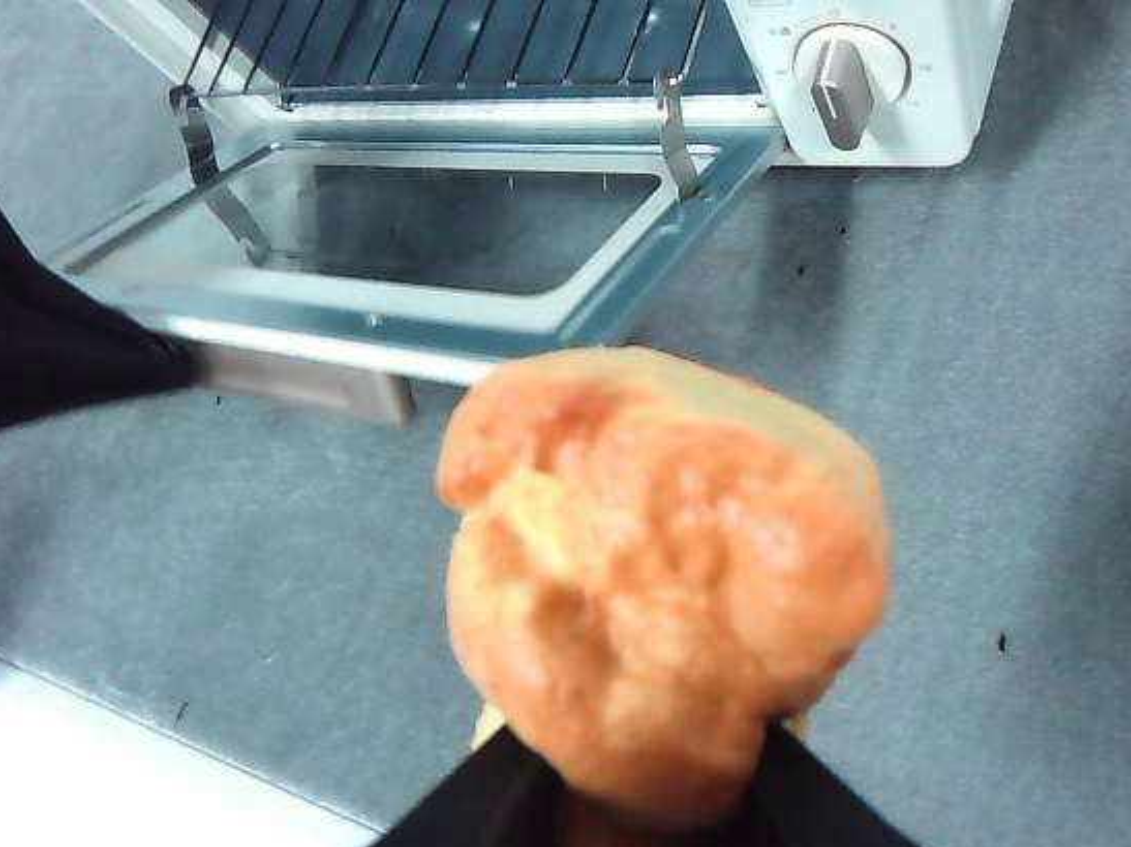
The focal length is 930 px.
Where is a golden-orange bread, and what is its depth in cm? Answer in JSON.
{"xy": [670, 562], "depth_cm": 9.0}
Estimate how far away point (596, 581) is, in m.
0.091
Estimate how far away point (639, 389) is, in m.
0.101
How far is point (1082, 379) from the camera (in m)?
0.314
